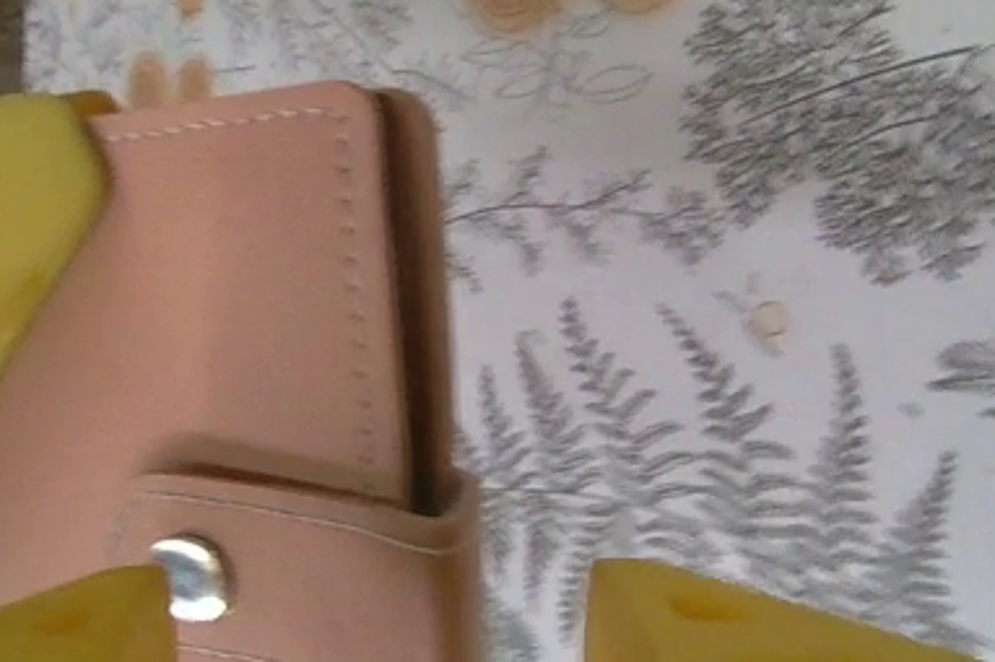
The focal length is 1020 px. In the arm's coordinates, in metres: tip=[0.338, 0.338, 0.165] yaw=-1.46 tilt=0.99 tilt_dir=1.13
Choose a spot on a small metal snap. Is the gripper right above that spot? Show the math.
Small metal snap: at (201, 595)
Going straight down, the gripper lands at: (418, 600)
Error right in the picture ≈ -0.026 m
Error up in the picture ≈ -0.004 m
Picture right, in the arm's axes = (cos(yaw), sin(yaw)) = (cos(-1.46), sin(-1.46)) = (0.111, -0.994)
Picture up, in the arm's axes = (-sin(yaw), cos(yaw)) = (0.994, 0.111)
Move = error right · picture right + error up · picture up = -0.026 · (0.111, -0.994) + (-0.004) · (0.994, 0.111) = (-0.007, 0.025) m
Goal = tip + move = (0.338, 0.338) + (-0.007, 0.025) = (0.331, 0.363) m
Length of the move = √((-0.007)² + 0.025²) = 0.026 m
Lined up (within 0.02 m)? 0.026 ≥ 0.02, so no
